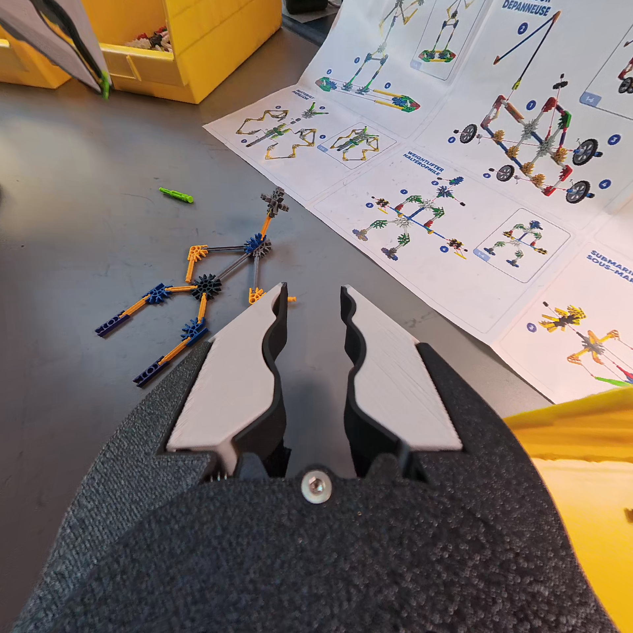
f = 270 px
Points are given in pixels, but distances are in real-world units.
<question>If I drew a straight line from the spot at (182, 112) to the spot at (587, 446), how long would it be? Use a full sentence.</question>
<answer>In the real scene, the spot at (182, 112) and the spot at (587, 446) are separated by 474 millimeters, point to point.</answer>
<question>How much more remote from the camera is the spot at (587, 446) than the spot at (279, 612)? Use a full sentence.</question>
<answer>How much farther the spot at (587, 446) is than the spot at (279, 612) from the camera: 82 millimeters.</answer>
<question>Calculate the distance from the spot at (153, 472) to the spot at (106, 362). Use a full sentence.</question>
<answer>The direct distance between the spot at (153, 472) and the spot at (106, 362) works out to 164 millimeters.</answer>
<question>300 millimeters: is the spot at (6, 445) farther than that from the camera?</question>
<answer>No.</answer>
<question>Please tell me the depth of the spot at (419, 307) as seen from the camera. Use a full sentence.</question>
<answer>The distance from the camera to the spot at (419, 307) is 194 millimeters.</answer>
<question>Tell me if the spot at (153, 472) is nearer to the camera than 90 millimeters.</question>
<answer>Yes.</answer>
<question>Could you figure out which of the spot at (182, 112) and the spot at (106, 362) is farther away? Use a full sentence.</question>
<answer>Of the spot at (182, 112) and the spot at (106, 362), the one sitting further away is the spot at (182, 112).</answer>
